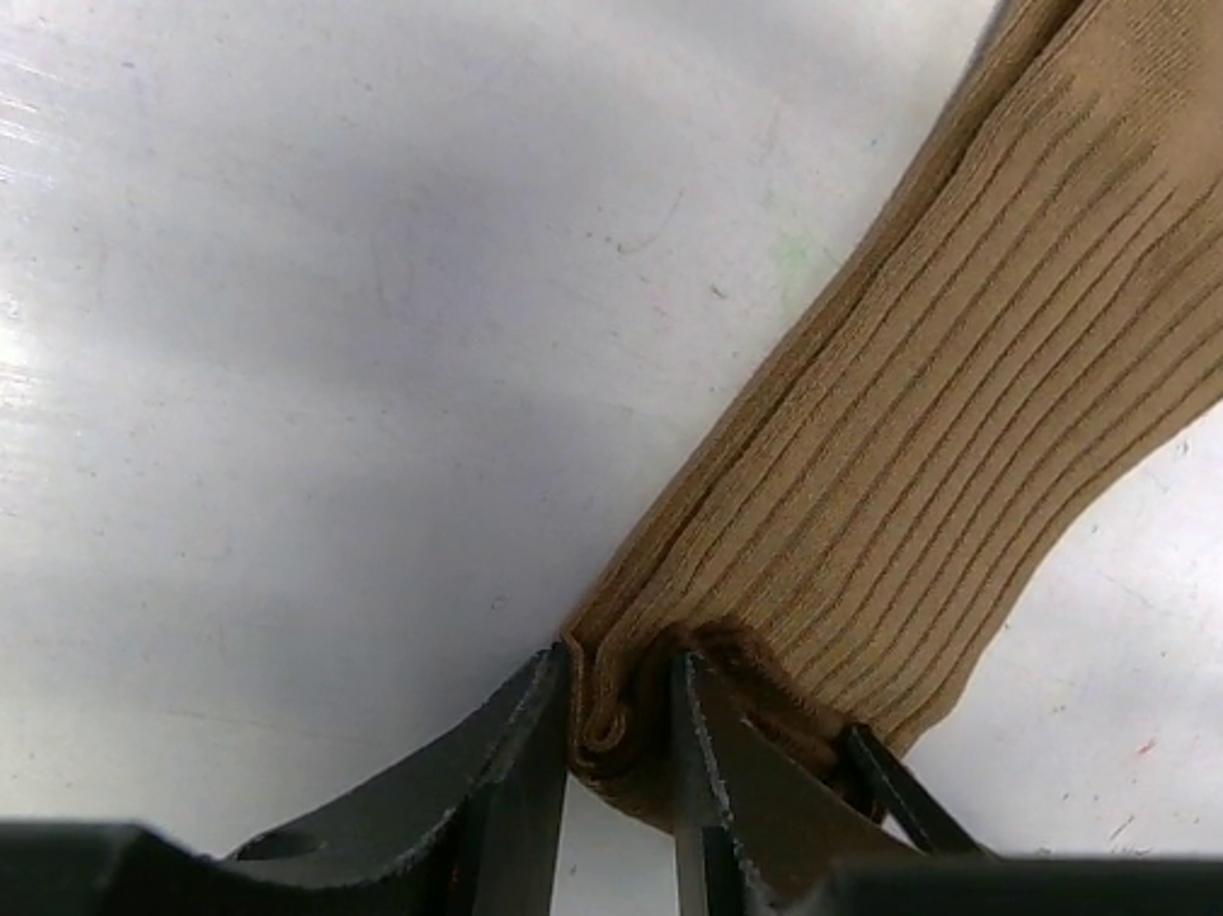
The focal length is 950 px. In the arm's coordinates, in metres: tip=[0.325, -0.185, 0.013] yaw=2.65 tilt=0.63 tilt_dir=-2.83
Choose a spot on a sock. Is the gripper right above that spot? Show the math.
Sock: pixel (1020, 335)
Spot straight below the gripper: (607, 662)
Error right in the picture ≈ 0.074 m
Error up in the picture ≈ 0.046 m
Picture right, in the arm's axes = (cos(yaw), sin(yaw)) = (cos(2.65), sin(2.65)) = (-0.882, 0.472)
Picture up, in the arm's axes = (-sin(yaw), cos(yaw)) = (-0.472, -0.882)
Move = error right * picture right + error up * picture up = 0.074 * (-0.882, 0.472) + 0.046 * (-0.472, -0.882) = (-0.087, -0.006) m
New position = tip + move = (0.325, -0.185) + (-0.087, -0.006) = (0.238, -0.191) m
Distance to move = sqrt((-0.087)^2 + (-0.006)^2) = 0.087 m
Lined up (within 0.02 m)? 0.087 >= 0.02, so no
